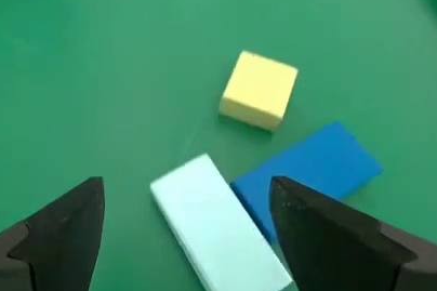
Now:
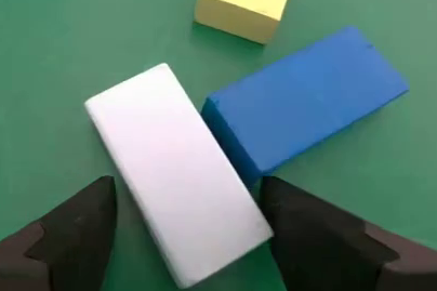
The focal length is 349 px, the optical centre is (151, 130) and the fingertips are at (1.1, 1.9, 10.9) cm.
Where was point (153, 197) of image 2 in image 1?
[202, 251]
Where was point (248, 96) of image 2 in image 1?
[265, 176]
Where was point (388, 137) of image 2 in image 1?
[368, 208]
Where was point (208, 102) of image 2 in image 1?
[234, 185]
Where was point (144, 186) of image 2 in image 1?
[195, 244]
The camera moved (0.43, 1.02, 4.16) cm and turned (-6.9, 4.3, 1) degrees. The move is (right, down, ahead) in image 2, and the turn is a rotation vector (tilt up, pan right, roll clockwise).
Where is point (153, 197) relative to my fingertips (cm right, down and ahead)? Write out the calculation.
In image 1: (202, 251)
Lens distortion: too large to triangulate
Estimated depth ≈ 8.9 cm
Right of the camera = (x - centre x) · depth / focal length = (153 - 151) · 8.9 / 349 = 0.1 cm
Down from the camera = (y - centre y) · depth / focal length = (197 - 130) · 8.9 / 349 = 1.7 cm
Offset = (right, down, depth) - fingertips = (0.1, 1.7, 8.9) - (1.1, 1.9, 10.9) = (-1.0, -0.2, -2.0) cm
Would closing now pinch that exact spot? yes
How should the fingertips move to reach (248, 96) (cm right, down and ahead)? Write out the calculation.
In image 1: (265, 176)
Lens distortion: small
With the camera's turn undone = (265, 176) rotated by (6.9, -4.3, -1) degrees = (236, 131)
Parallax in y = 131 - 96 = 35 px
Pixels from centre = 131 - 130 = 1 px
Depth = (focal length · move down - pixels from centre · move ahead) / parallax = (349 · 1.02 - 1 · 4.16) / 35 = (355.98 - 4.16) / 35 = 351.82 / 35 = 10.1 cm
Right of the camera = (x - centre x) · depth / focal length = (248 - 151) · 10.1 / 349 = 2.8 cm
Down from the camera = (y - centre y) · depth / focal length = (96 - 130) · 10.1 / 349 = -1.0 cm
Offset = (right, down, depth) - fingertips = (2.8, -1.0, 10.1) - (1.1, 1.9, 10.9) = (1.7, -2.9, -0.8) cm
Would closing now pinch that exact spot? no
